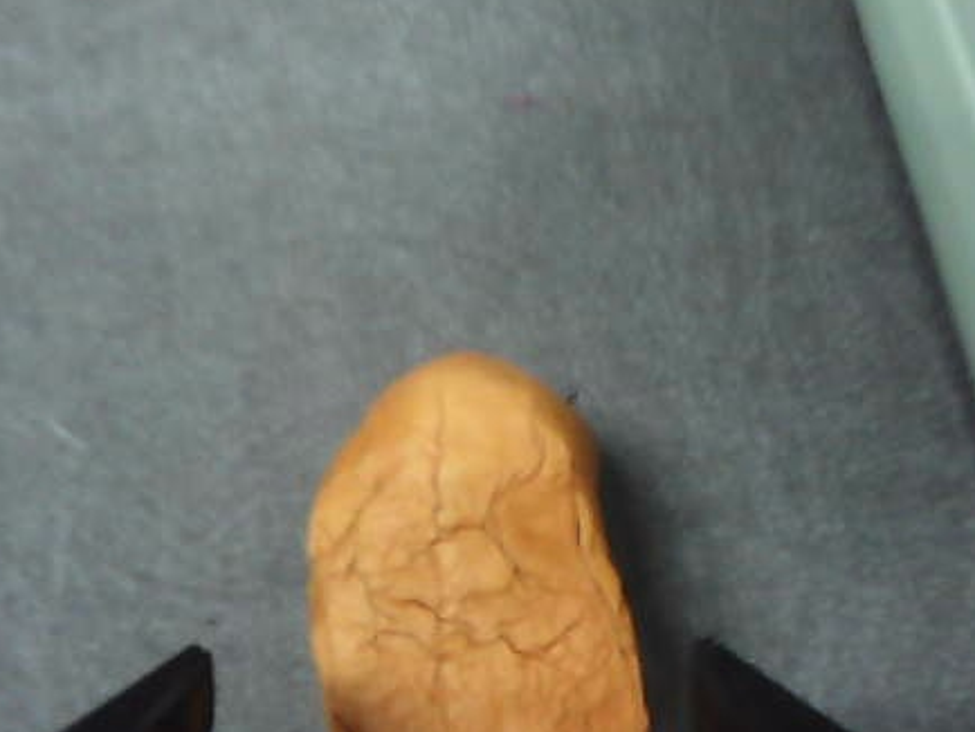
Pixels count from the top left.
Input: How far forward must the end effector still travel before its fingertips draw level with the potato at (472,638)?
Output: 0.9in
